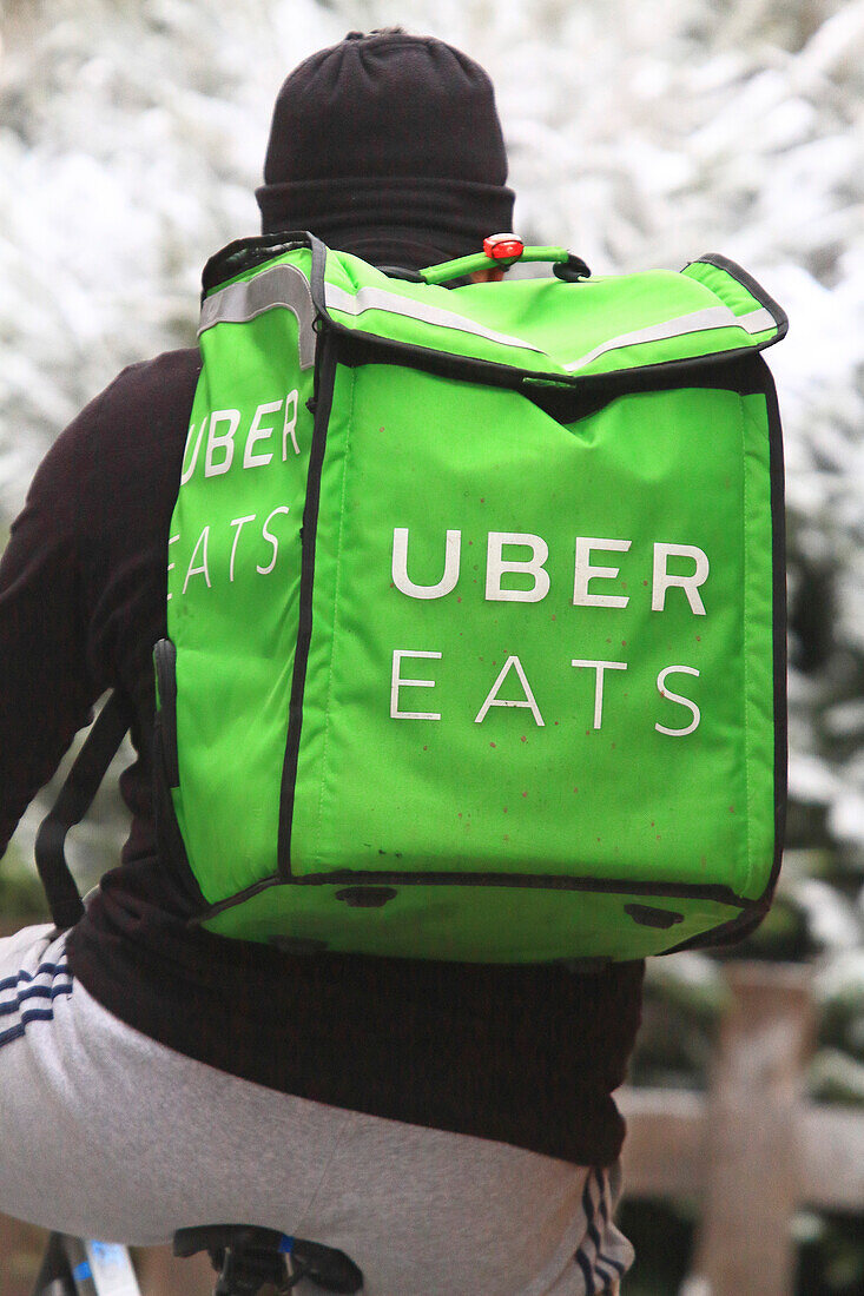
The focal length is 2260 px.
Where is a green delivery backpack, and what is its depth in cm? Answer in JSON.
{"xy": [477, 608], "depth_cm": 166.2}
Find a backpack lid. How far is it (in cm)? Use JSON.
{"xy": [515, 312], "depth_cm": 180.2}
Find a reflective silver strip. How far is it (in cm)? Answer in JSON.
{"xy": [416, 312], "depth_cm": 170.3}
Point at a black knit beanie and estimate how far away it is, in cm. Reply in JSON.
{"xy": [388, 152], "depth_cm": 196.1}
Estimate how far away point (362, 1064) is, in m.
1.812
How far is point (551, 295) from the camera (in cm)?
184.3
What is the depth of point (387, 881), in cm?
164.8
